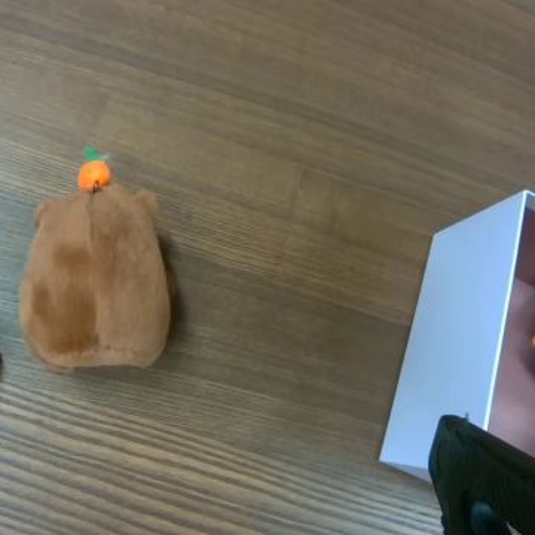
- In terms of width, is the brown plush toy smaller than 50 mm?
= No
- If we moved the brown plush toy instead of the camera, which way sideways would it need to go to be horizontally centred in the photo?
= right
